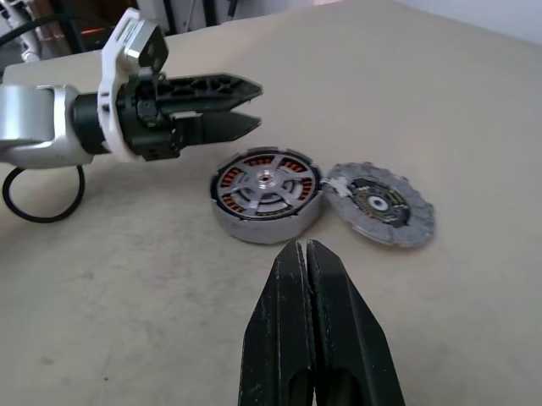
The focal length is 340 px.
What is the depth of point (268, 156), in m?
0.278
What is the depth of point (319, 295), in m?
0.074
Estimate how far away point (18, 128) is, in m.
0.219
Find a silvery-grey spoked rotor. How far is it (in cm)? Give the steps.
Pixel: (377, 200)
Edges: (325, 180), (433, 229)
Span in the image = sqrt((433 - 325)^2 + (229 - 180)^2) = 119 px
True span ≈ 8.2 cm
Distance = focal length * true span / span in the image = 340 * 8.2 / 119 = 23.4 cm
